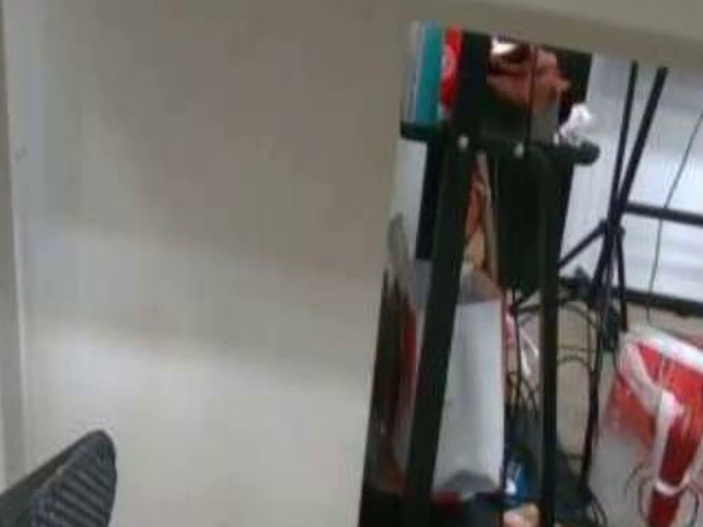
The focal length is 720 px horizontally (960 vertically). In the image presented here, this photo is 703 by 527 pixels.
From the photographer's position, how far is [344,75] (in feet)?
2.69

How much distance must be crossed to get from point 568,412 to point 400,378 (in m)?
0.72

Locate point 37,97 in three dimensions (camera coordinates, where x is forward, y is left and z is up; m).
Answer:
(0.837, 0.360, 0.141)

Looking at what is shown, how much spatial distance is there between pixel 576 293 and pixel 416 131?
5.205 ft

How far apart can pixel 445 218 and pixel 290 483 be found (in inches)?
13.08

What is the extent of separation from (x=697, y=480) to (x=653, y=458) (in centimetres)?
7.9

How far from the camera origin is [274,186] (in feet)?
2.76

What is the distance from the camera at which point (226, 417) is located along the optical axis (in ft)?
2.94

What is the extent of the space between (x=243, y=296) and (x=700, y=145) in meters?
2.50

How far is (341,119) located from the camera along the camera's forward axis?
0.83 metres

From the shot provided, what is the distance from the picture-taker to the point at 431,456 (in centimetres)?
102.1

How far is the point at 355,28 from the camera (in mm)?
804

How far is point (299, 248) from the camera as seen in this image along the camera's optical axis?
33.60 inches

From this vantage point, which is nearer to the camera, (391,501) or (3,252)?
(3,252)

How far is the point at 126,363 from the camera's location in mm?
890

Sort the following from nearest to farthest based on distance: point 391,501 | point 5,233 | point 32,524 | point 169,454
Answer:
point 32,524 < point 5,233 < point 169,454 < point 391,501

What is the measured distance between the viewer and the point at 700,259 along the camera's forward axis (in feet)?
9.50

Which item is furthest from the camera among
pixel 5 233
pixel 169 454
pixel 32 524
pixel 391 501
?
pixel 391 501

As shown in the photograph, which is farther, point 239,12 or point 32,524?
point 239,12

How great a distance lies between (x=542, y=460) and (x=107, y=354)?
2.023ft

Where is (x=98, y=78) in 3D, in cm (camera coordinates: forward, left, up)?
(83.0, 28.6, 15.5)

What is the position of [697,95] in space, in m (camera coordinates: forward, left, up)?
(2.794, -1.325, 0.472)
